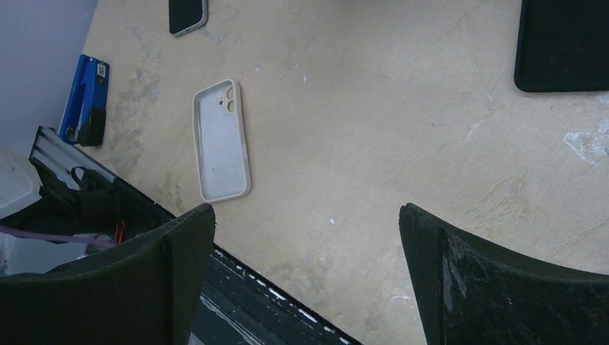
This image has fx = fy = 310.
### Does the white case at 222,164 lie on the left-hand or right-hand side of the gripper?
left

### how far forward must the claw go to be level with the white case at 222,164
(in inches) Digits only.
7

### Would the hand remain short of the phone following a 20 in forward move along its axis? (Y/N)
N.

